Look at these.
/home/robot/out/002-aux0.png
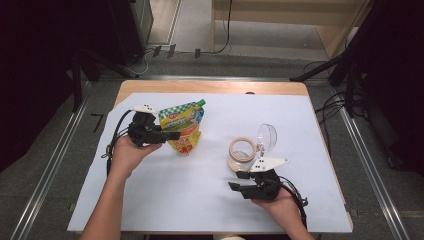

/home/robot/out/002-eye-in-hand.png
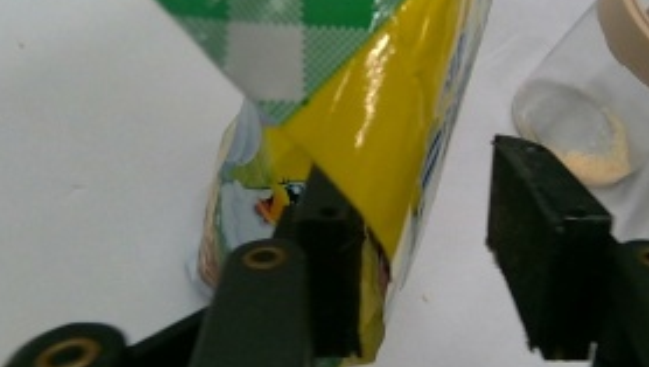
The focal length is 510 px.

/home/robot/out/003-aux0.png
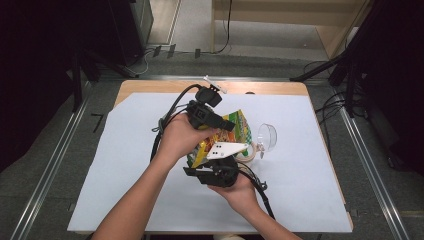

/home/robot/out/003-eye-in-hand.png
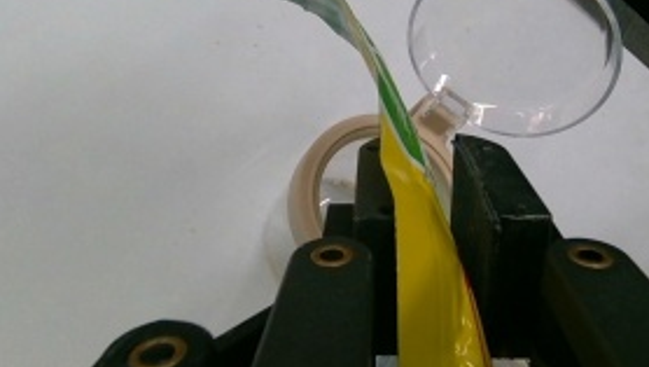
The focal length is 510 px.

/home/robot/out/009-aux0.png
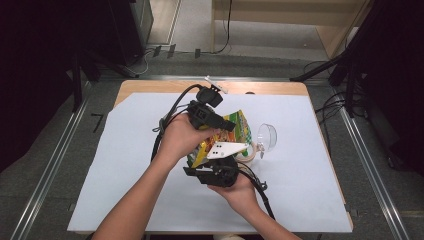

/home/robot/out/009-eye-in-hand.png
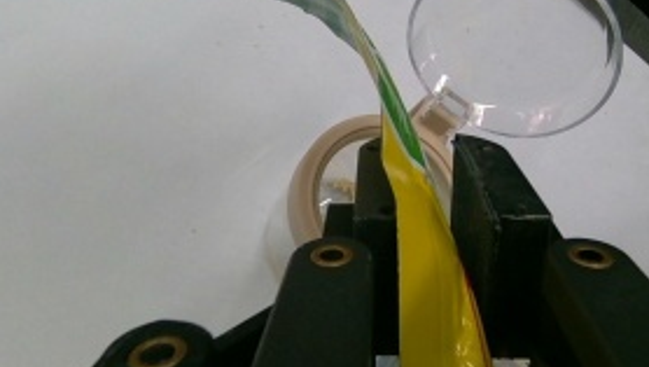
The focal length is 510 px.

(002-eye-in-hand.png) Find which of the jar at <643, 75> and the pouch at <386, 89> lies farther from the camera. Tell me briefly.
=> Probably the jar.
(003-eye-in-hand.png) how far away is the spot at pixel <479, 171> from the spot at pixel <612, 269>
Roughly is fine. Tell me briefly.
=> It's about 3 centimeters.
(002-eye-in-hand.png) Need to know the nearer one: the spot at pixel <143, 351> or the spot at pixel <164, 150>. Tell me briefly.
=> I'd say the spot at pixel <143, 351>.
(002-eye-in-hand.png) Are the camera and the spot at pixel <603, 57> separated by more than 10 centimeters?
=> Yes.
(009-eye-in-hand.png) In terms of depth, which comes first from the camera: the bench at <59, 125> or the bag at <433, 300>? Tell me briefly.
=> The bag is closest.
